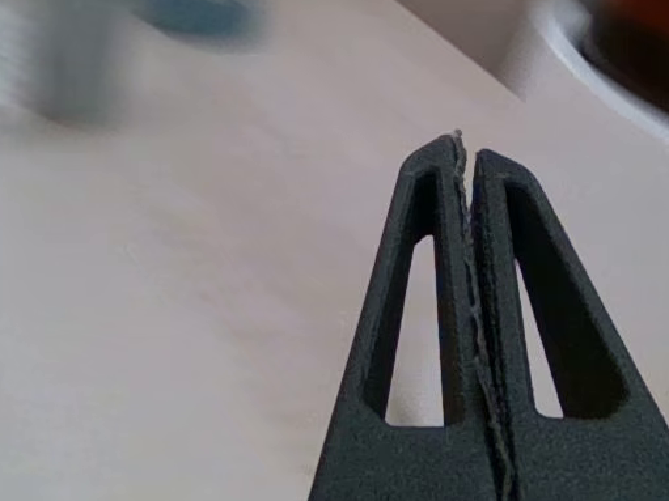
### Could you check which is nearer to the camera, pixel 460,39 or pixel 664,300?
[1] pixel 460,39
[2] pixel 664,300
2

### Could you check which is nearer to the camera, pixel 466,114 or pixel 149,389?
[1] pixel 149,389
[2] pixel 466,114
1

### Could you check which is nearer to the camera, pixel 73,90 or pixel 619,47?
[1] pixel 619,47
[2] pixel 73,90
1

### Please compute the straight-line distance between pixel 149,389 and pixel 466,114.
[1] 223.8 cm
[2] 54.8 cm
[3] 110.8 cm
2

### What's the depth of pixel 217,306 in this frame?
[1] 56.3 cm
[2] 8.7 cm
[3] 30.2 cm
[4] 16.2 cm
1

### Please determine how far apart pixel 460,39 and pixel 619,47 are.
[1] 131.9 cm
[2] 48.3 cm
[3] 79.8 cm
1

